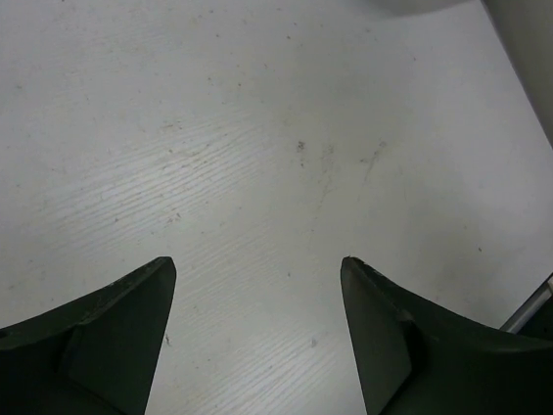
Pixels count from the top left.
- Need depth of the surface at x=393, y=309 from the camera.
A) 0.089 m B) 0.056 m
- A) 0.089 m
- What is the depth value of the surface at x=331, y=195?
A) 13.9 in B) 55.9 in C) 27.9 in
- A) 13.9 in
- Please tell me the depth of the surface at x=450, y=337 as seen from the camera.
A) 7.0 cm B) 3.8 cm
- A) 7.0 cm
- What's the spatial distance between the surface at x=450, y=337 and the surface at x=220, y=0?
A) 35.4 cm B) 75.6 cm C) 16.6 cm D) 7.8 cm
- A) 35.4 cm
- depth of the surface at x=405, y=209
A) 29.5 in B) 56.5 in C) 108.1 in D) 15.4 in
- D) 15.4 in
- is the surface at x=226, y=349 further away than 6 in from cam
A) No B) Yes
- B) Yes
